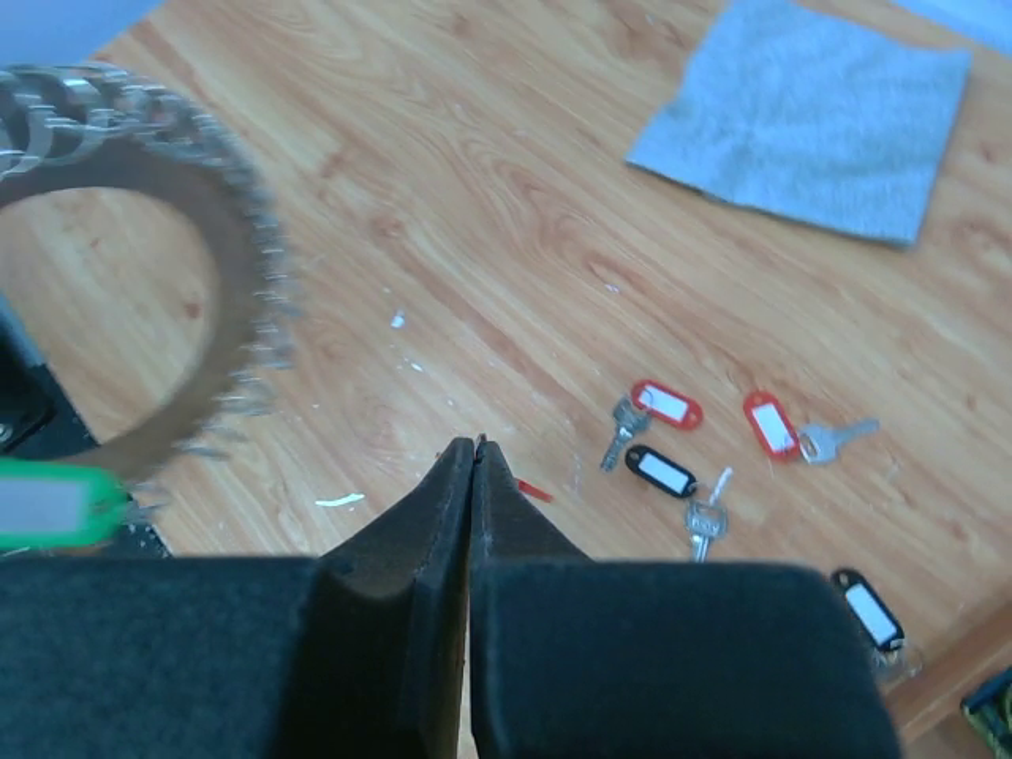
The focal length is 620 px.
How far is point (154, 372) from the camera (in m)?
0.476
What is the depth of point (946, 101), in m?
0.442
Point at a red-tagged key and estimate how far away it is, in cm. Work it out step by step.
Location: (652, 396)
Edge pixels: (632, 387), (701, 422)
Size in the image = √((701 - 632)² + (422 - 387)²) = 77 px
Actual size ≈ 5.0 cm
Distance = focal length × actual size / size in the image = 620 × 5.0 / 77 = 40.3 cm
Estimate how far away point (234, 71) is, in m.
0.588
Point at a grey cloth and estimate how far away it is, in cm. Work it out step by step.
Location: (813, 119)
Edge pixels: (685, 80), (943, 154)
Size in the image = √((943 - 685)² + (154 - 80)²) = 268 px
Actual size ≈ 19.0 cm
Distance = focal length × actual size / size in the image = 620 × 19.0 / 268 = 44.0 cm
